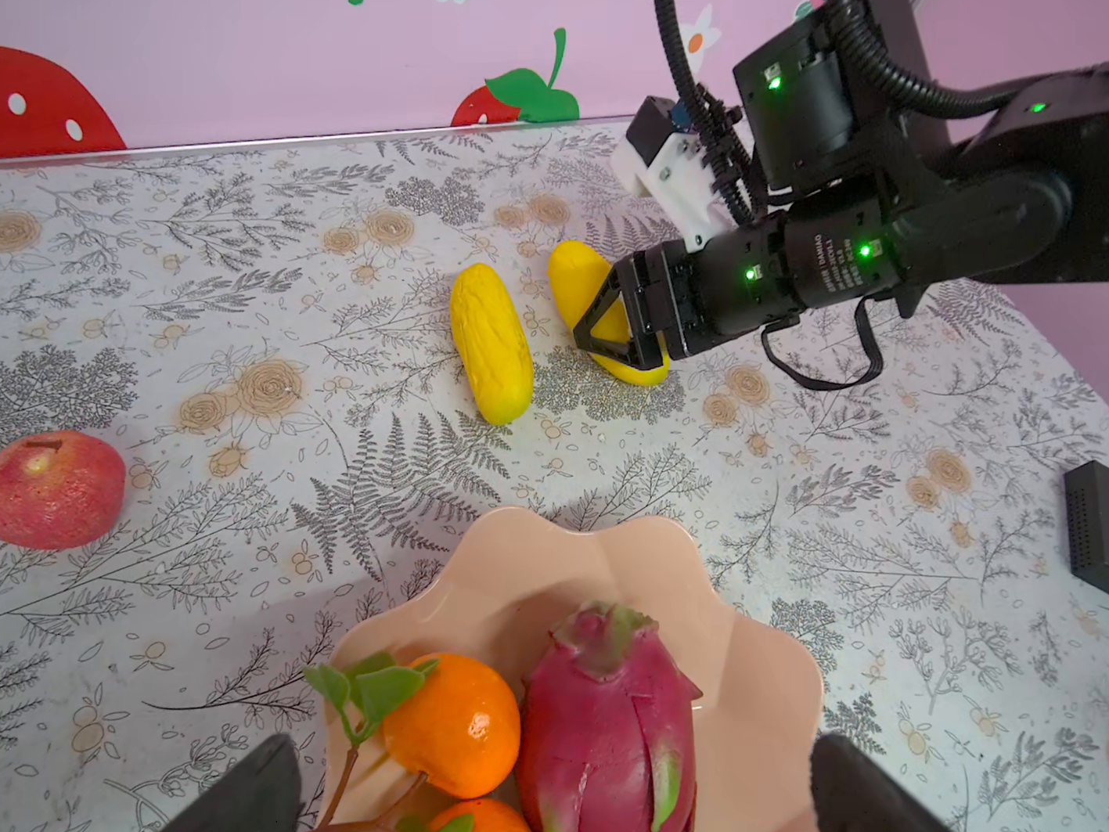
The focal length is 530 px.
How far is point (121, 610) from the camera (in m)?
0.28
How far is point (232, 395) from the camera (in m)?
0.35
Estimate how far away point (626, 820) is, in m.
0.20
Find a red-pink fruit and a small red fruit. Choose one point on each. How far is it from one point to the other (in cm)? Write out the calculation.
Red-pink fruit: pixel (606, 769), depth ≈ 21.1 cm
Small red fruit: pixel (47, 495), depth ≈ 25.9 cm
Difference in the image plane ≈ 28.9 cm
Depth difference = 25.9 - 21.1 = 4.8 cm
Straight-line distance = √(difference in the image plane² + depth difference²) = √(28.9² + 4.8²) = 29.3 cm
